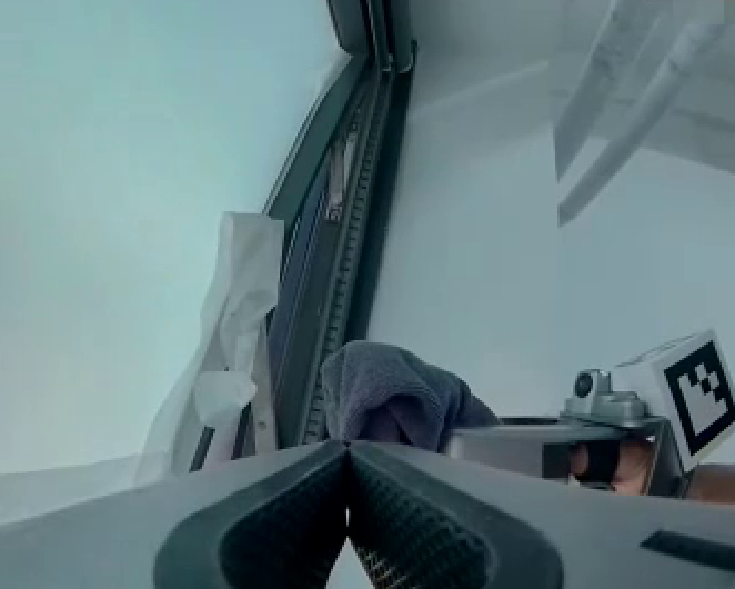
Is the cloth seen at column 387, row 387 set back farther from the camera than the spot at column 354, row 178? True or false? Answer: False
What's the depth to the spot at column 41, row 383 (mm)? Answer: 208 mm
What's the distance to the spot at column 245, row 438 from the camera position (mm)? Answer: 438 mm
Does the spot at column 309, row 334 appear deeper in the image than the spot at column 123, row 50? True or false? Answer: True
